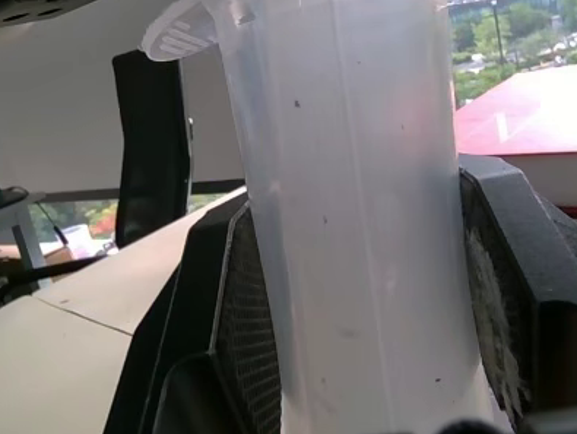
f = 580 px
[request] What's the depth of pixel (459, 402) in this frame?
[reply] Approximately 3.5 inches
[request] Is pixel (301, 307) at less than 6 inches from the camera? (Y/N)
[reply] Y
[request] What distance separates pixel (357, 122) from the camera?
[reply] Approximately 3.0 inches
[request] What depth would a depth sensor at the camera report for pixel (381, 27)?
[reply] Approximately 3.0 inches
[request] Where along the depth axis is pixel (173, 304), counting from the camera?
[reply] Approximately 2.8 inches
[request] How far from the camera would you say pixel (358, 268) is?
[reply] Approximately 3.2 inches
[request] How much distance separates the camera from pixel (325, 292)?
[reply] Approximately 3.3 inches
